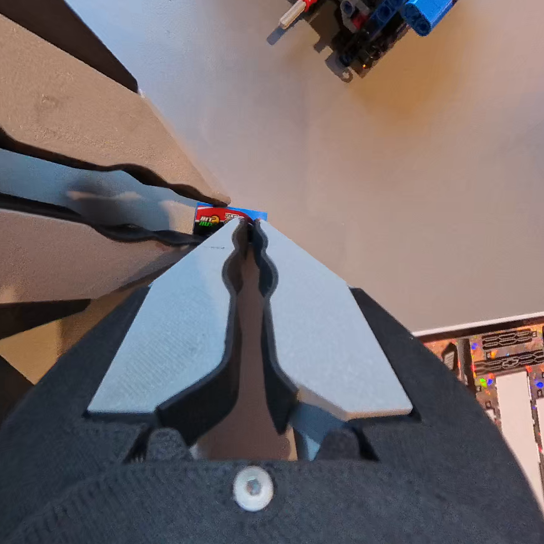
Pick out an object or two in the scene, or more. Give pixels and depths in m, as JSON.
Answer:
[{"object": "pale grey table", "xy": [350, 204], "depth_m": 0.177}]

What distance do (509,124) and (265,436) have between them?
223 mm

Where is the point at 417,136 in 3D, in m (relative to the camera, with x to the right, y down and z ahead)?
(0.079, -0.076, 0.188)

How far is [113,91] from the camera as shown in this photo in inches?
3.50

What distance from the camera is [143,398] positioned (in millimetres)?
66

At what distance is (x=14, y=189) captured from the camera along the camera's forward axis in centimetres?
13.6

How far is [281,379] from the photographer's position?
7.2cm

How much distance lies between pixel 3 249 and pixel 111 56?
5.8 centimetres

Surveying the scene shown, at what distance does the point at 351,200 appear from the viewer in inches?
6.99

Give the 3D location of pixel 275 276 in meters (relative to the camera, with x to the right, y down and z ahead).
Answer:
(0.000, 0.001, 0.101)

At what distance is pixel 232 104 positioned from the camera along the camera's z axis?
161 millimetres

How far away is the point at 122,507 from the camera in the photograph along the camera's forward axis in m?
0.048

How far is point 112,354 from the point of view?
0.074 metres

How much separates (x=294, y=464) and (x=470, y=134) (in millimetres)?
211

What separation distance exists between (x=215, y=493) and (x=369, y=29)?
0.182 m
